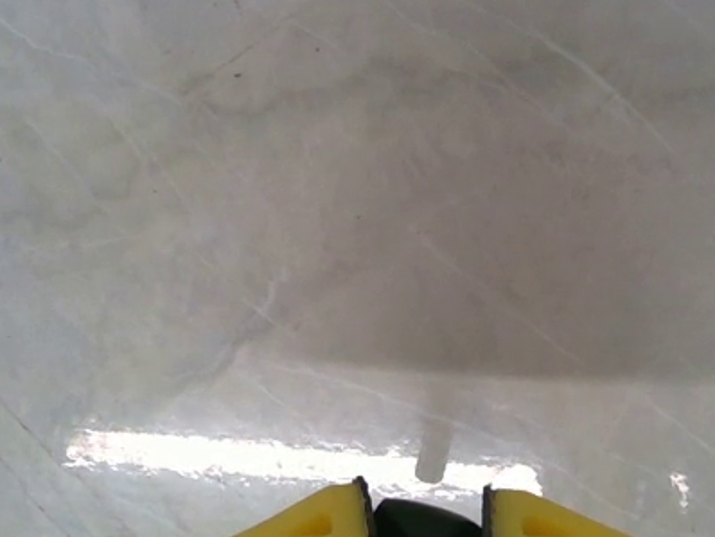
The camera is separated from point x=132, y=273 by 12 centimeters.
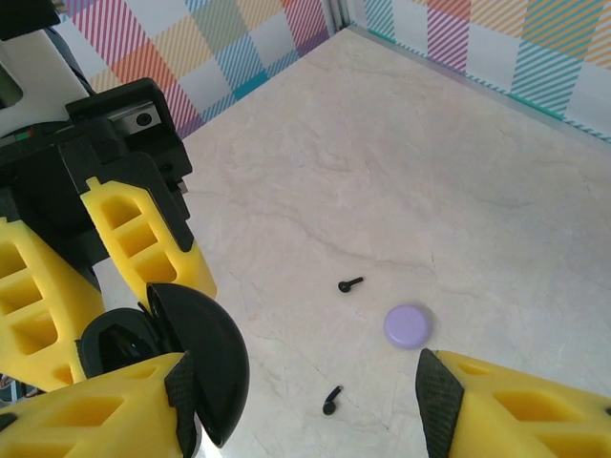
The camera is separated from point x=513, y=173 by 49 centimeters.
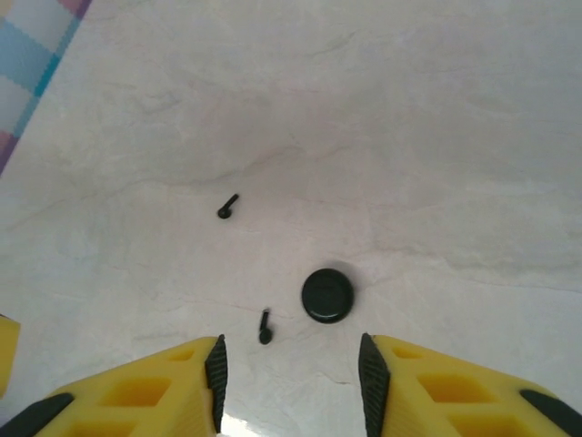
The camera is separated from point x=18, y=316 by 49 centimeters.
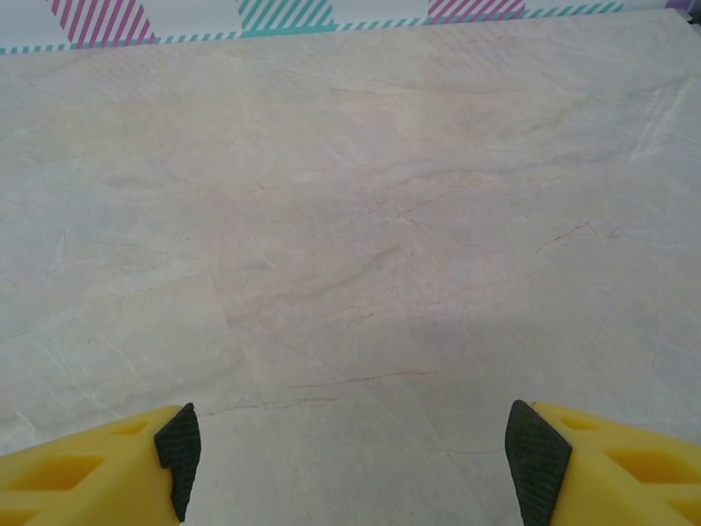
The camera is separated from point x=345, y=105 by 31 centimeters.
